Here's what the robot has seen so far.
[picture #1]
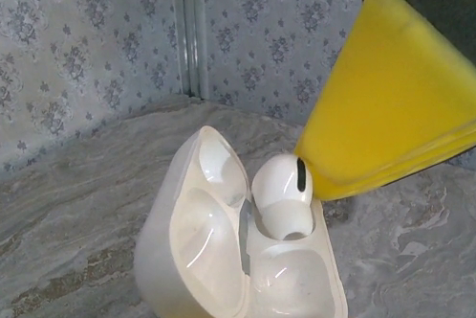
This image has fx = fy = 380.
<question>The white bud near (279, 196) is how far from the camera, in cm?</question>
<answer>The white bud near (279, 196) sits about 9.0 cm away.</answer>
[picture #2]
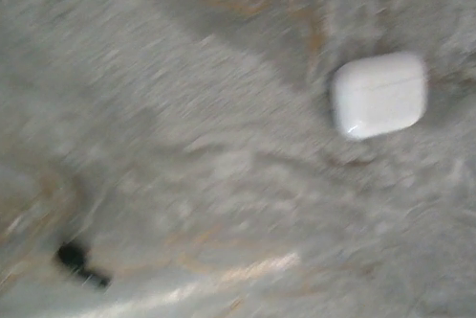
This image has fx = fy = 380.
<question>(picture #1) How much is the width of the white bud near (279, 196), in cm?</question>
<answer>Probably around 1.4 cm.</answer>
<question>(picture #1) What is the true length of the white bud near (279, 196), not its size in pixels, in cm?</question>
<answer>Roughly 2.1 cm.</answer>
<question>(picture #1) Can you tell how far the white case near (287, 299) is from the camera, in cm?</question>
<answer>Estimated at 7.6 cm.</answer>
